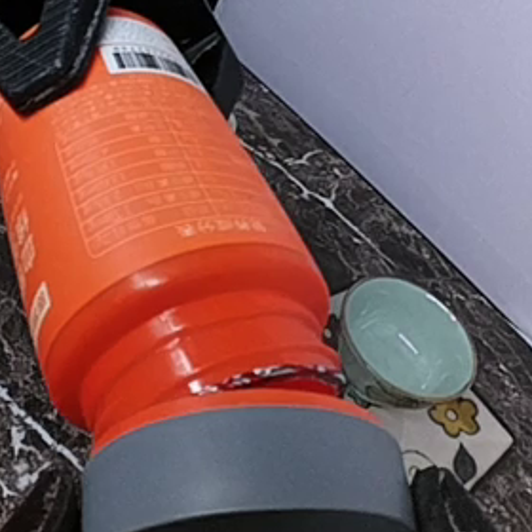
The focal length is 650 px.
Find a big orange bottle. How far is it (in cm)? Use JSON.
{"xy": [247, 494], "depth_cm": 7.0}
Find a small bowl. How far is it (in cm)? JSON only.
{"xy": [407, 352], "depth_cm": 50.0}
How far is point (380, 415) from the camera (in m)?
0.480
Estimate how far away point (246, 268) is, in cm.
9.7
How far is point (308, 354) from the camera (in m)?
0.094
